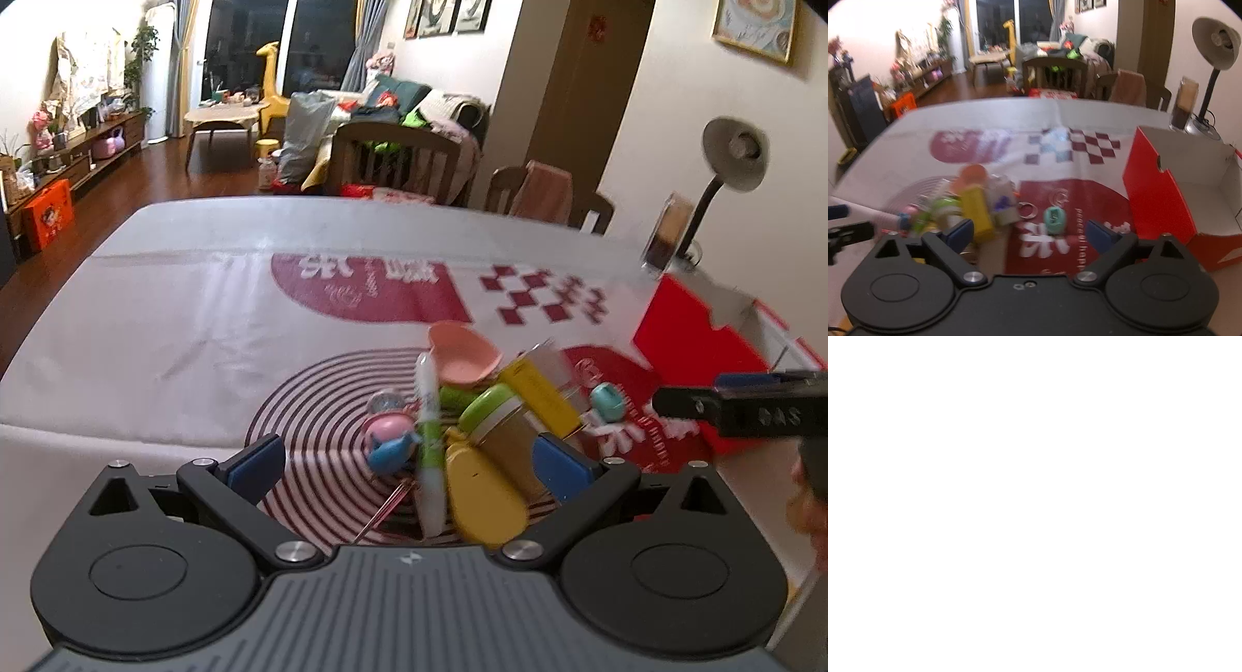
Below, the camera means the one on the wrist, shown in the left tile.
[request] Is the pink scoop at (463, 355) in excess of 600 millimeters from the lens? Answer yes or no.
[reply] no
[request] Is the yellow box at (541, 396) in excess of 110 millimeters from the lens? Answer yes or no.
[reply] yes
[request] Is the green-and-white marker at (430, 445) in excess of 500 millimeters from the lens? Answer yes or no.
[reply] no
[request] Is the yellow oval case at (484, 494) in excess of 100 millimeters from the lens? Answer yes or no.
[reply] yes
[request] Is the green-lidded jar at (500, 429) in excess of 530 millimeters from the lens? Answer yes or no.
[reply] no
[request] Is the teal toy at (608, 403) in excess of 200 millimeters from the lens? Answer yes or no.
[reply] yes
